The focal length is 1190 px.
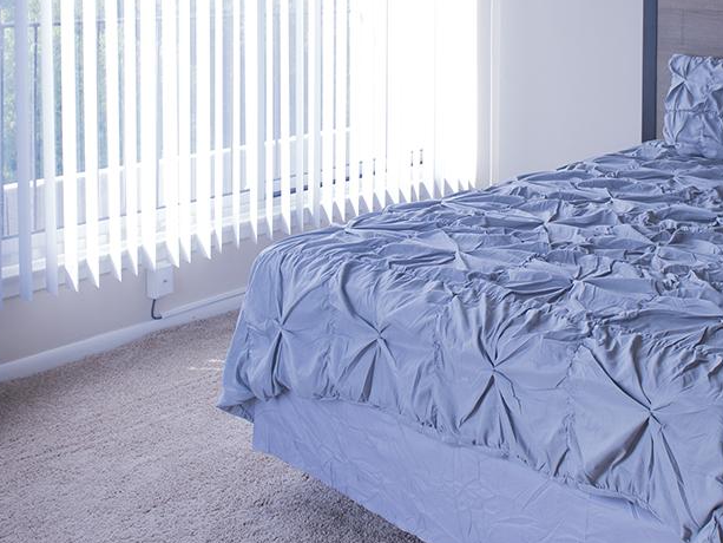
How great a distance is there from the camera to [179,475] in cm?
340

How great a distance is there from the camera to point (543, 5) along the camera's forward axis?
5109 mm

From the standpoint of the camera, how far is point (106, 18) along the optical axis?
157 inches

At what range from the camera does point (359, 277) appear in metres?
2.87

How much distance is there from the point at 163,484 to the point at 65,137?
1.25 metres

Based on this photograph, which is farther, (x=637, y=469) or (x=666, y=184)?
(x=666, y=184)

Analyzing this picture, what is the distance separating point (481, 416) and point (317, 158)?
246cm

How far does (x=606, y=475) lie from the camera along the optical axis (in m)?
2.27

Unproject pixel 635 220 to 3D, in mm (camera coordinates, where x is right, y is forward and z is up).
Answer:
(768, 3298, 143)

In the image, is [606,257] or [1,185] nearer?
[606,257]

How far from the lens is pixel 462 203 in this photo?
3537 millimetres

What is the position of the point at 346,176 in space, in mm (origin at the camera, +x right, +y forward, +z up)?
(-62, 5003, 397)

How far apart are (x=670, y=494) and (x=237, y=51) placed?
9.22 feet

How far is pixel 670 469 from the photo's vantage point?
214 centimetres

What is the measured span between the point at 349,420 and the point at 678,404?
0.98 m

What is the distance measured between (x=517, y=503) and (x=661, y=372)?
0.47 m

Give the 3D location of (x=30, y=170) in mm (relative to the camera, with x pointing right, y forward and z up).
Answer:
(-1039, 3879, 321)

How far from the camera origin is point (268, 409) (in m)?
3.21

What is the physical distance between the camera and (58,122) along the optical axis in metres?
3.95

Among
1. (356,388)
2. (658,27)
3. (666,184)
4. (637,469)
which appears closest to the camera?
(637,469)

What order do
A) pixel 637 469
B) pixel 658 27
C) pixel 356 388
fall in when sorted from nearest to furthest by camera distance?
pixel 637 469 → pixel 356 388 → pixel 658 27

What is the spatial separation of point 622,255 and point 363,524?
0.95m
